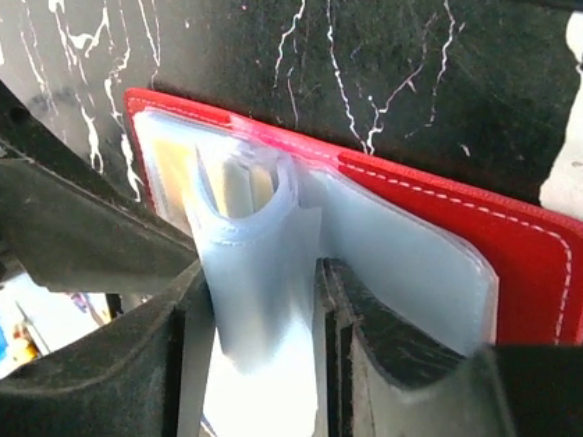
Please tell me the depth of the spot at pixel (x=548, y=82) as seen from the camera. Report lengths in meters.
approx. 0.087 metres
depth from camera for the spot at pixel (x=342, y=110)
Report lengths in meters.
approx. 0.125 metres
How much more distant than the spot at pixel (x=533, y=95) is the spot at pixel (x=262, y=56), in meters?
approx. 0.047 metres
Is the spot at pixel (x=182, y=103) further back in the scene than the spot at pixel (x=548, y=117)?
yes
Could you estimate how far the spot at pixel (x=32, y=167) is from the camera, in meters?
approx. 0.157 metres
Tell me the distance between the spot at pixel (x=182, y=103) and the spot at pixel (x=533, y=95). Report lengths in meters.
approx. 0.111 metres
